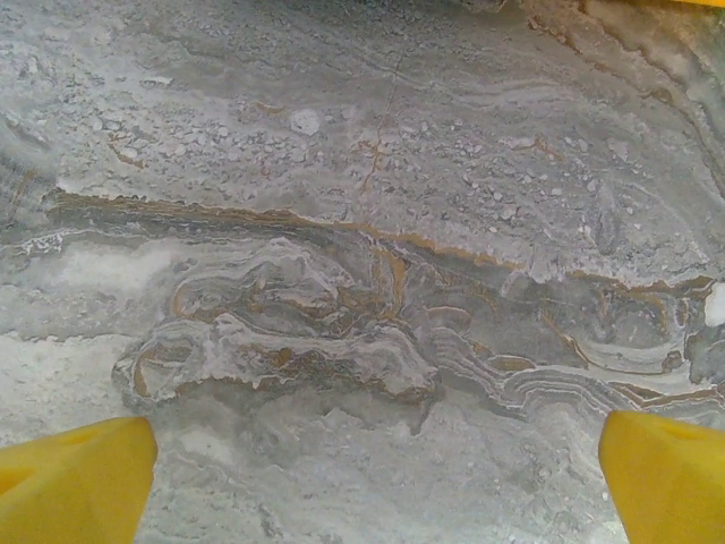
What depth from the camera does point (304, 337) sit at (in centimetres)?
15.1

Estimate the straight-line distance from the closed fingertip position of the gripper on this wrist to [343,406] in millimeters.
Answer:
58

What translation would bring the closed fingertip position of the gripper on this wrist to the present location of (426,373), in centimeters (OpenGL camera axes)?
(1.9, 0.0, -6.2)

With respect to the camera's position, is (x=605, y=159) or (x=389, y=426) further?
(x=605, y=159)

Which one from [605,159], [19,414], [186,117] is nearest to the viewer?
[19,414]

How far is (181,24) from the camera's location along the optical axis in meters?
0.162

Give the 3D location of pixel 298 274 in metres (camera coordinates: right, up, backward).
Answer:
(-0.024, -0.001, -0.154)

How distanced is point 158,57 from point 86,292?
0.087 metres

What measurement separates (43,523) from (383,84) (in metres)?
0.160

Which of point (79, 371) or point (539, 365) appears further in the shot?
point (539, 365)

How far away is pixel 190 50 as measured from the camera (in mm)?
161

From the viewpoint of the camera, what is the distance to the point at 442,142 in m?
0.169

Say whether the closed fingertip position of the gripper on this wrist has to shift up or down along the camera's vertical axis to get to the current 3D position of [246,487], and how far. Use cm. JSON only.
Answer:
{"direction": "down", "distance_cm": 3.4}

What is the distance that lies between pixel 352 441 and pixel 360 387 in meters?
0.018

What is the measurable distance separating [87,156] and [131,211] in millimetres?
24

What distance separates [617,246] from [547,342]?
0.161ft

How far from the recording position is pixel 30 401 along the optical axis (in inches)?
5.36

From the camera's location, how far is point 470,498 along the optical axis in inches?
5.91

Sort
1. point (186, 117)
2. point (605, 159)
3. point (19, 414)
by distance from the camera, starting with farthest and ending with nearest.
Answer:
point (605, 159) → point (186, 117) → point (19, 414)

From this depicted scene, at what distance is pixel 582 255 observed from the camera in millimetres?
170

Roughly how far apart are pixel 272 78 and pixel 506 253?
10.8 centimetres

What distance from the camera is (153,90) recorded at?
0.513 ft

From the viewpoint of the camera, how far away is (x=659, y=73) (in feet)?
0.617

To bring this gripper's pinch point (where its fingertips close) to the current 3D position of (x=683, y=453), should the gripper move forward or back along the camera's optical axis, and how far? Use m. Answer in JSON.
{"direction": "back", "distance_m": 0.023}

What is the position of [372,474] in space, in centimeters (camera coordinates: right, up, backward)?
(0.1, -6.7, -14.7)

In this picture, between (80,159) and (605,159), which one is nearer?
(80,159)

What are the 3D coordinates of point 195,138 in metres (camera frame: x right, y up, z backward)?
(-0.061, 0.047, -0.156)
